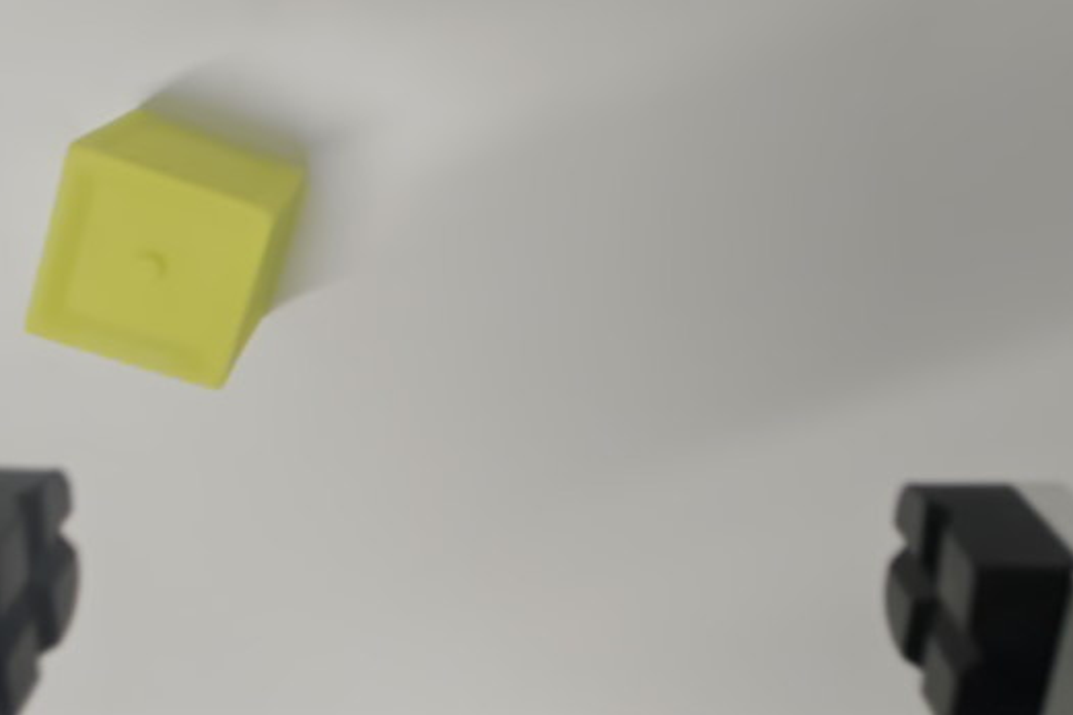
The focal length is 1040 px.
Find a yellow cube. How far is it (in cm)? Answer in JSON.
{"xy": [171, 225], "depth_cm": 27.3}
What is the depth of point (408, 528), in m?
0.357
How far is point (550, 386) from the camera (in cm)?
34.3
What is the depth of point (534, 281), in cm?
33.3
